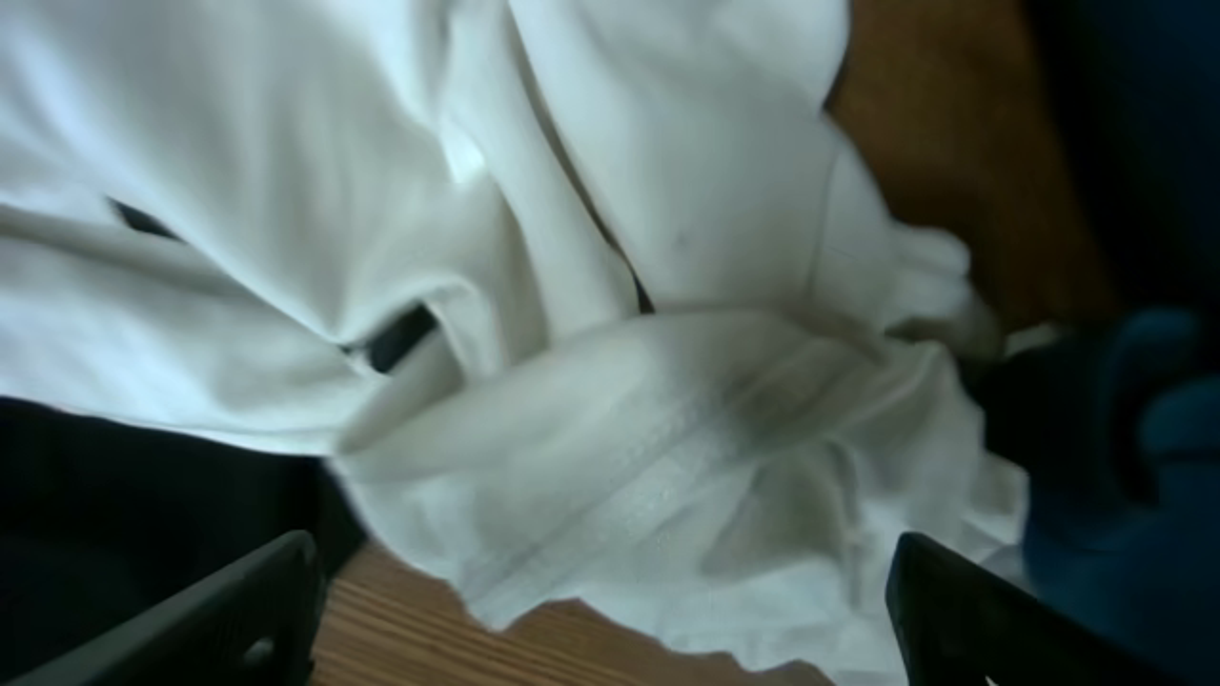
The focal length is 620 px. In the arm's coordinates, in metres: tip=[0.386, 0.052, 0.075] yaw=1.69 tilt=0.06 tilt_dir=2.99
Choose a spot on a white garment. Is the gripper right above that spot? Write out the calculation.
White garment: at (630, 439)
Where the gripper would land: (604, 434)
Offset right in the image ≈ 0.005 m
Offset up in the image ≈ -0.001 m
Image right, in the arm's axes = (cos(yaw), sin(yaw)) = (cos(1.69), sin(1.69)) = (-0.119, 0.993)
Image up, in the arm's axes = (-sin(yaw), cos(yaw)) = (-0.993, -0.119)
Move = offset right × image right + offset up × image up = 0.005 × (-0.119, 0.993) + (-0.001) × (-0.993, -0.119) = (0.000, 0.005) m
New position = tip + move = (0.386, 0.052) + (0.000, 0.005) = (0.386, 0.057) m
Distance to move = √(0.000² + 0.005²) = 0.005 m
Lined up (within 0.02 m)? 0.005 < 0.02, so yes
